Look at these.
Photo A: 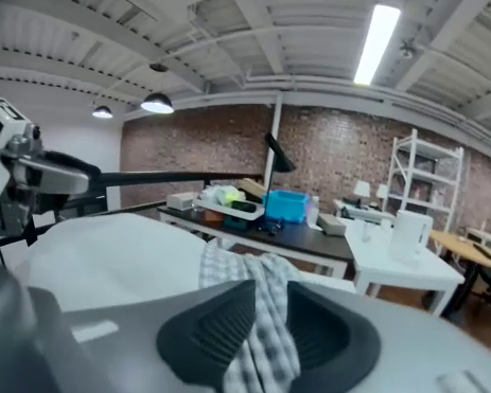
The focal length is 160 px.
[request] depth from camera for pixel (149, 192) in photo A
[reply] 4.67 m
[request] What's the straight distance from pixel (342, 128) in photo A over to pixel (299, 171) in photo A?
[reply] 1.08 m
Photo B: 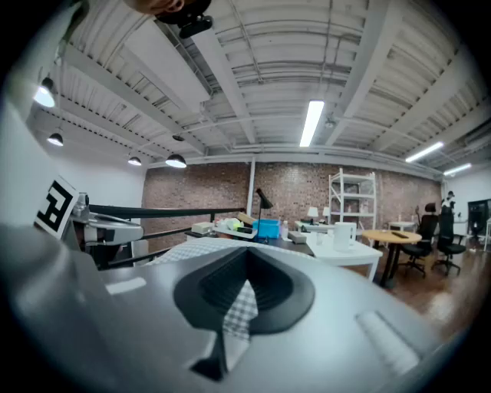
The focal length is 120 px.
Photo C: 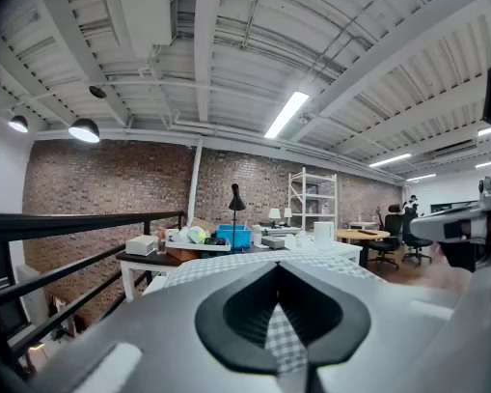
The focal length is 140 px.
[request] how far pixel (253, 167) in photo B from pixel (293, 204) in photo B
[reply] 1.48 m
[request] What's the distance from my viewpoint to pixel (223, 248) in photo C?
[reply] 0.87 m
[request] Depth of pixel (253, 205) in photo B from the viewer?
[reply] 3.23 m
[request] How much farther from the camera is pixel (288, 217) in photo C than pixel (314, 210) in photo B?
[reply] 0.62 m
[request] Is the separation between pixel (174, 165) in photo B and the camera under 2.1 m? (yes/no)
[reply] no
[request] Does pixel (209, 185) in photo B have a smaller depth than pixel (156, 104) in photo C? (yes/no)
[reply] no
